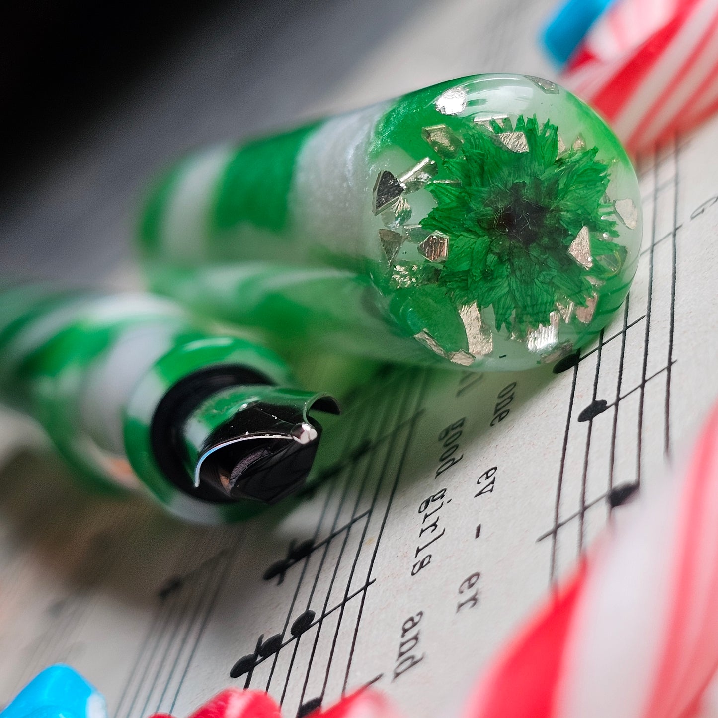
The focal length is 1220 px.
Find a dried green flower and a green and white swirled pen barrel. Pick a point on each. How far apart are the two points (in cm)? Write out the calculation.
Dried green flower: pixel (522, 221), depth ≈ 6.6 cm
Green and white swirled pen barrel: pixel (410, 225), depth ≈ 6.6 cm
Gap in the image plane ≈ 0.6 cm
Depth gap = 6.6 - 6.6 = 0.0 cm
Straight-line distance = √(gap in the image plane² + depth gap²) = √(0.6² + 0.0²) = 0.6 cm
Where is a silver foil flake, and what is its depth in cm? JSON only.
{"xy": [476, 331], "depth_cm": 6.7}
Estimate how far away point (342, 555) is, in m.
0.072
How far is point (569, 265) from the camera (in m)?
0.067
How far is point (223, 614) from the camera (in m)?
0.075
